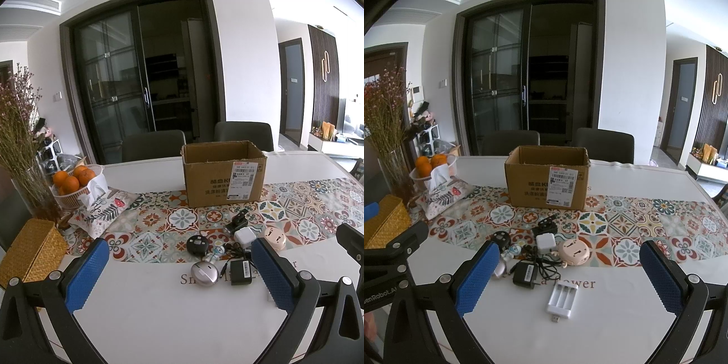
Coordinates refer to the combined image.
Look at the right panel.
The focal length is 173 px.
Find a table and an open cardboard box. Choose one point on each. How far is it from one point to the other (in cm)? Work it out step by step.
Table: at (622, 322), depth: about 25.8 cm
Open cardboard box: at (547, 179), depth: about 46.9 cm
Offset in the image plane: about 33.5 cm
Depth offset = 46.9 - 25.8 = 21.1 cm
Straight-line distance = sqrt(offset in the image plane^2 + depth offset^2) = sqrt(33.5^2 + 21.1^2) = 39.6 cm
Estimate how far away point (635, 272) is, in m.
0.357
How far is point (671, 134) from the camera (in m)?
3.164
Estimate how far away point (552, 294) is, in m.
0.306
